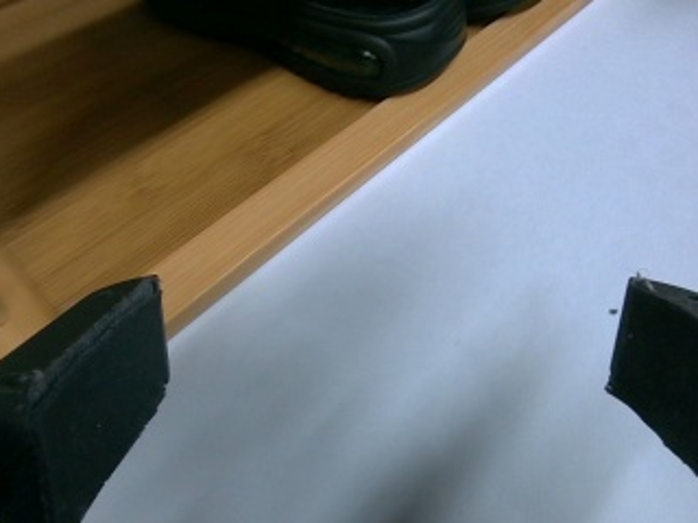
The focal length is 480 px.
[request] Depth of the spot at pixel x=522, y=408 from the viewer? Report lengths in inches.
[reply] approximately 5.7 in
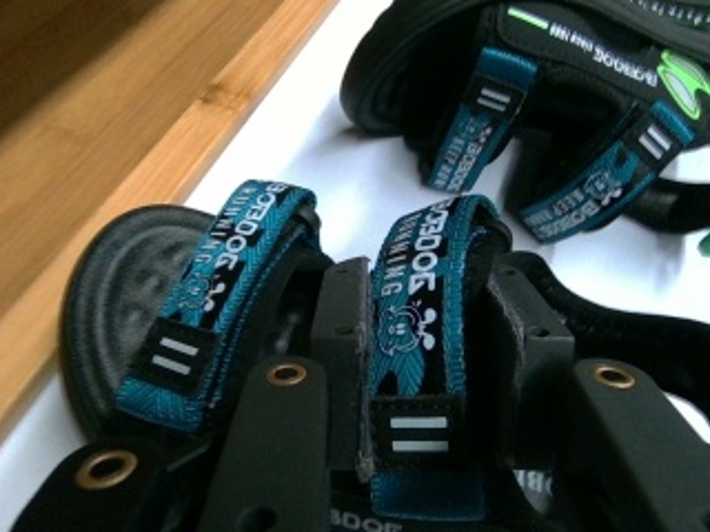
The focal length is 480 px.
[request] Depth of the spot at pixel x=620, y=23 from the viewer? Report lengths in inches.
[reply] approximately 6.4 in
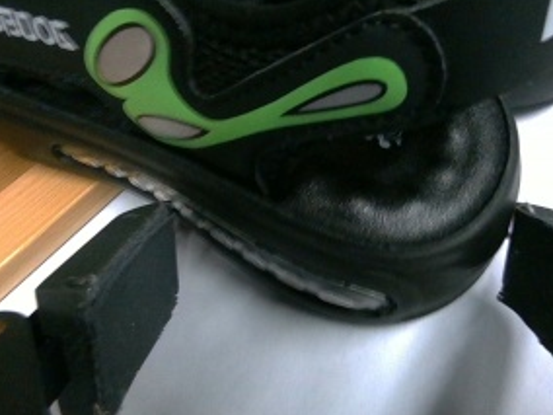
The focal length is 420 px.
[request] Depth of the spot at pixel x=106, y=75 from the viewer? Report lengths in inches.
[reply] approximately 3.4 in
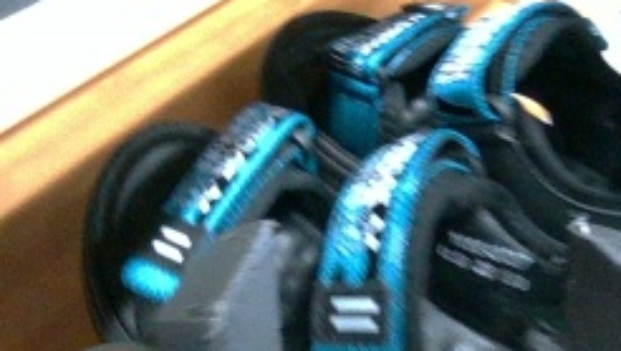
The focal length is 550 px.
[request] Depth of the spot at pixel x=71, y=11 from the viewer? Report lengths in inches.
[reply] approximately 14.4 in
